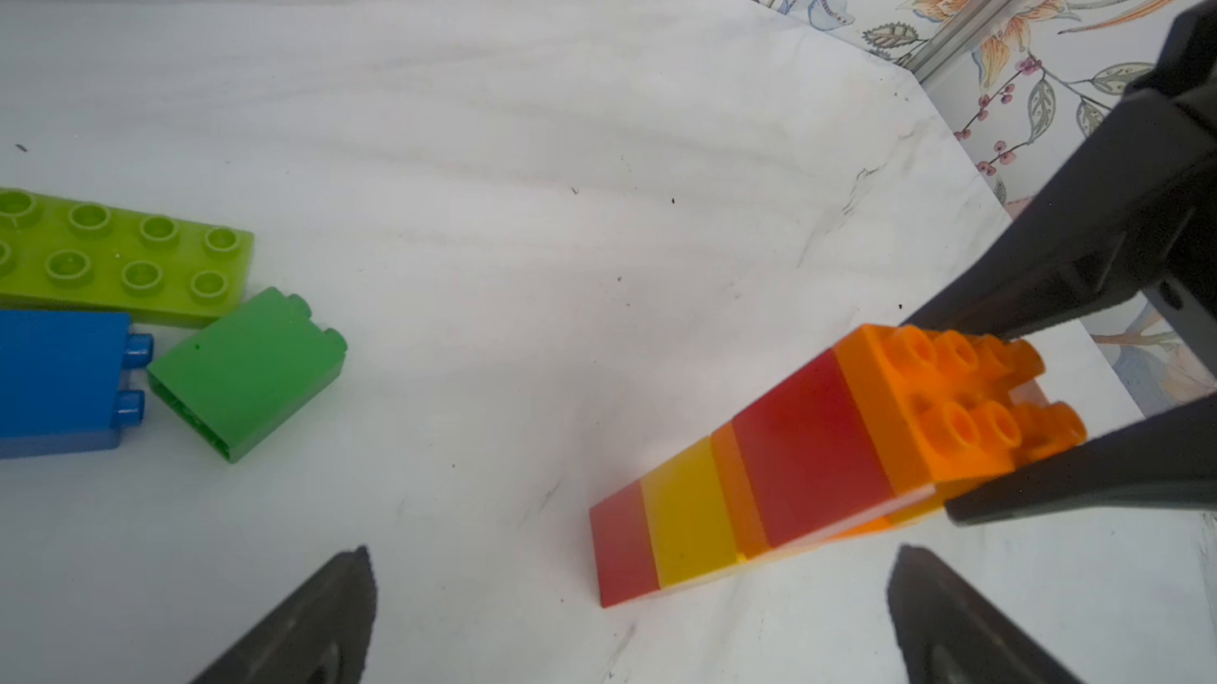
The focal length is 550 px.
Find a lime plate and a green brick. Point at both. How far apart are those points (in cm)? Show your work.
Lime plate: pixel (97, 255), depth ≈ 15.9 cm
Green brick: pixel (245, 371), depth ≈ 15.9 cm
Offset across the image ≈ 5.4 cm
Depth offset = 15.9 - 15.9 = 0.0 cm
Total distance = sqrt(offset across the image^2 + depth offset^2) = sqrt(5.4^2 + 0.0^2) = 5.4 cm
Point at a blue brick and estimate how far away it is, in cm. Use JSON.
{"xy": [2, 383], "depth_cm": 13.1}
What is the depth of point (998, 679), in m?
0.07
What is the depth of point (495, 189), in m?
0.26
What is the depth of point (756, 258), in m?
0.35
